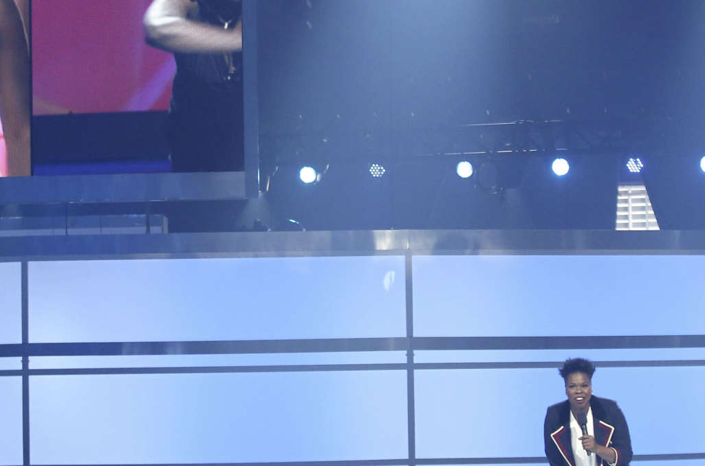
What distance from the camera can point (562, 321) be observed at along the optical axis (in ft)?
52.7

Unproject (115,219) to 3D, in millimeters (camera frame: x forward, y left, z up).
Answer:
(25494, 2516, 139)

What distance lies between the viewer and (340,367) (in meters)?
16.0

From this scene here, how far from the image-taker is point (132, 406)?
16.1 m

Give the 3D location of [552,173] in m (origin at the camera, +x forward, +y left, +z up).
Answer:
(26.56, -2.22, 0.66)

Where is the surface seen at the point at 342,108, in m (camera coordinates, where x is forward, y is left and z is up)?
(25.31, 0.11, 1.31)

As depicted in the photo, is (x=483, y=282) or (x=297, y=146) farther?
(x=297, y=146)

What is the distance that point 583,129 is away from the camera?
25.9 metres

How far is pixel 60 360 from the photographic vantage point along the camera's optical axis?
639 inches

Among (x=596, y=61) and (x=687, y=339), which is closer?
(x=687, y=339)

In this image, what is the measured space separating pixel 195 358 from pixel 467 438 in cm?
190

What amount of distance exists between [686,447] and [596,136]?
9.81 meters

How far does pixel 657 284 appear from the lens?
16226 millimetres

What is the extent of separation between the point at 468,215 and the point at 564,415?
46.6 ft

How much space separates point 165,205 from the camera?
22.8 metres

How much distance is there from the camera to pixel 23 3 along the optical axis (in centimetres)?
1746

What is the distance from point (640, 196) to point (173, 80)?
11.0m

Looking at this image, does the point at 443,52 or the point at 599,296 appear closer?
the point at 599,296

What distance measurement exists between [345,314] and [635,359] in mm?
1977

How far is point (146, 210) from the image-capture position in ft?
76.9

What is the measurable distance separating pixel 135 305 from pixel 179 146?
5.16 feet
